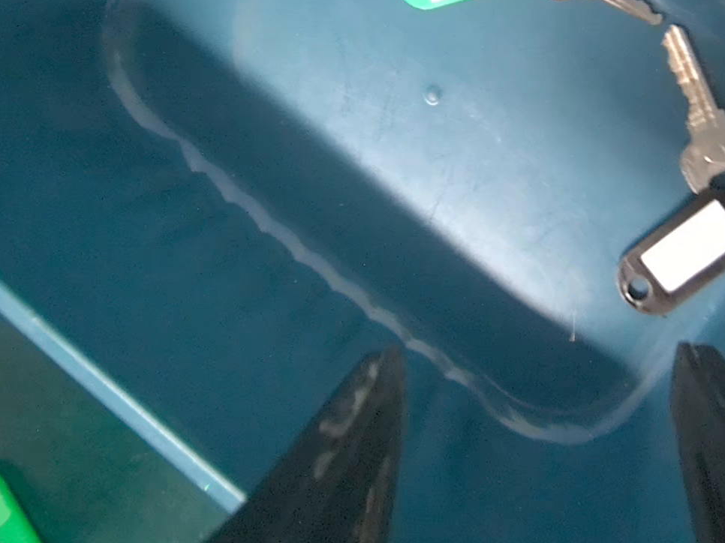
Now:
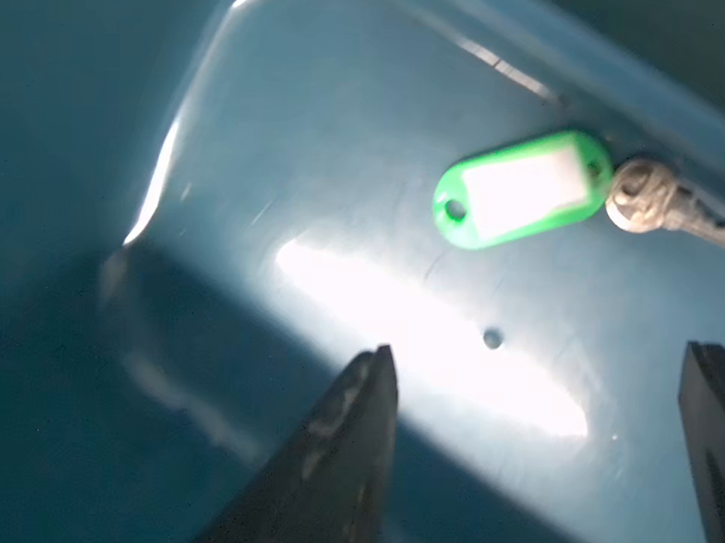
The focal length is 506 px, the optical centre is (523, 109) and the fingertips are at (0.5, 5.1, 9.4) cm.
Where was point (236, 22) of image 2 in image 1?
out of view
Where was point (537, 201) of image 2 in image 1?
out of view
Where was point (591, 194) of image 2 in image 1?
out of view
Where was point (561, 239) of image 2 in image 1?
[497, 3]
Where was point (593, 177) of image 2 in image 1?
out of view
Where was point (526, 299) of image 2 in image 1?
[464, 56]
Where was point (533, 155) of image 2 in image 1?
out of view
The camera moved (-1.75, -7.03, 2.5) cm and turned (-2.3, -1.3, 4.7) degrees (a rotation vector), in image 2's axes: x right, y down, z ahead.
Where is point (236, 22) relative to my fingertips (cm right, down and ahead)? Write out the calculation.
In image 1: out of view, so can't triangulate
Estimated depth: about 14.2 cm
Right of the camera = (x - centre x) * depth / focal length = (236 - 523) * 14.2 / 506 = -8.1 cm
Down from the camera = (y - centre y) * depth / focal length = (22 - 109) * 14.2 / 506 = -2.4 cm
Offset = (right, down, depth) - fingertips = (-8.1, -2.4, 14.2) - (0.5, 5.1, 9.4) = (-8.6, -7.5, 4.8) cm
Between the fingers? no
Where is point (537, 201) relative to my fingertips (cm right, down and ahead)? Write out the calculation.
In image 1: out of view, so can't triangulate
Estimated depth: about 13.0 cm
Right of the camera: about 0.4 cm
Down from the camera: about 2.2 cm
Offset = (right, down, depth) - fingertips = (0.4, 2.2, 13.0) - (0.5, 5.1, 9.4) = (-0.1, -2.9, 3.6) cm
Between the fingers? no
